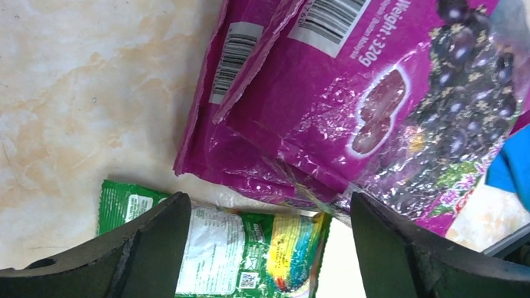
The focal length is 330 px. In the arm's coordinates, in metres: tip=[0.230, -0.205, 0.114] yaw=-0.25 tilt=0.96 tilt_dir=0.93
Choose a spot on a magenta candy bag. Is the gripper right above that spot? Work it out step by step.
Magenta candy bag: at (382, 92)
Spot straight below the gripper: (231, 191)
Error right in the image: about 0.033 m
Error up in the image: about 0.046 m
Image right, in the arm's axes = (cos(yaw), sin(yaw)) = (cos(-0.25), sin(-0.25)) = (0.969, -0.247)
Image up, in the arm's axes = (-sin(yaw), cos(yaw)) = (0.247, 0.969)
Move = error right * image right + error up * image up = 0.033 * (0.969, -0.247) + 0.046 * (0.247, 0.969) = (0.043, 0.036) m
Target = tip + move = (0.230, -0.205) + (0.043, 0.036) = (0.273, -0.169) m
Length of the move = sqrt(0.043^2 + 0.036^2) = 0.056 m
Lined up (within 0.02 m)? 0.056 >= 0.02, so no
